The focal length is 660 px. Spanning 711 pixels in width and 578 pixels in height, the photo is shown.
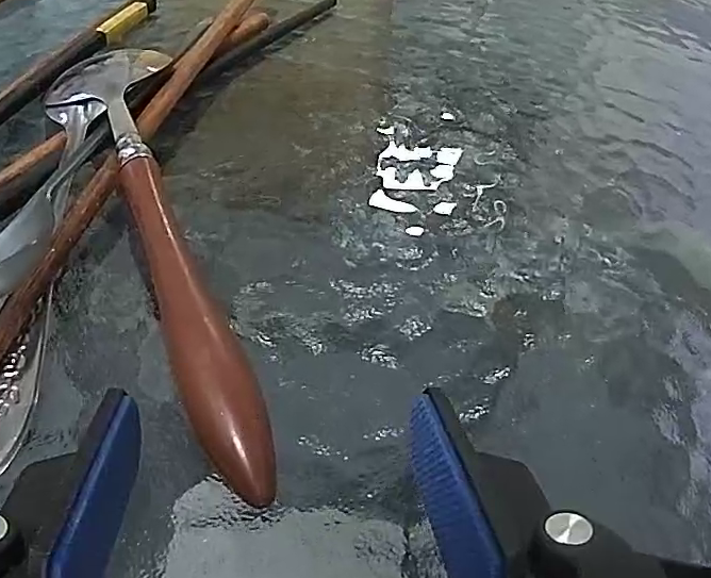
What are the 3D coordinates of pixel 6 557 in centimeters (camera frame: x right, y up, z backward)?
(-4.1, -3.4, -6.7)

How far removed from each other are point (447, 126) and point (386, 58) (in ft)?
0.17

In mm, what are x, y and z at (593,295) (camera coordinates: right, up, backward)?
(67, -3, -175)

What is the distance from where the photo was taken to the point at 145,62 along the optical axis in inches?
7.78

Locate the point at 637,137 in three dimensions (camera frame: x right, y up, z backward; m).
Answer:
(0.113, 0.057, -0.238)

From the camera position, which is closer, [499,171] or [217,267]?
[217,267]

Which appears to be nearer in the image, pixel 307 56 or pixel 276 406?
pixel 276 406

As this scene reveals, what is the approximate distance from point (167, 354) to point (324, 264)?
0.05 metres

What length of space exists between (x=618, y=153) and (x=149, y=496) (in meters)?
0.20

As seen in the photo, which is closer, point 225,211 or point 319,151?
point 225,211

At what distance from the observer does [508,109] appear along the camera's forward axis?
23.7 centimetres

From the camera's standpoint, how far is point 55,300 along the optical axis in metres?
0.15

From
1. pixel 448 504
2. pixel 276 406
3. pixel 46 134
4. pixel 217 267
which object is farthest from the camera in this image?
pixel 46 134

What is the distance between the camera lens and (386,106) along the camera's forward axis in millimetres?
226

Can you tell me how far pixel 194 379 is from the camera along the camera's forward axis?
0.12 meters

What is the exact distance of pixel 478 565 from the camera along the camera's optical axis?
0.258 feet

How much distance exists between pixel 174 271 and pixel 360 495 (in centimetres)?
6.2

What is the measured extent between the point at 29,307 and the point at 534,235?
0.14m

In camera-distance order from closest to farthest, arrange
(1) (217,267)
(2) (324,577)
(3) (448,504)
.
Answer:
(3) (448,504) < (2) (324,577) < (1) (217,267)

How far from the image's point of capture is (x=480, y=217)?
191mm

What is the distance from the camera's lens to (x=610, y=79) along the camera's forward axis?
270mm

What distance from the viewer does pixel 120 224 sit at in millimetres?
169
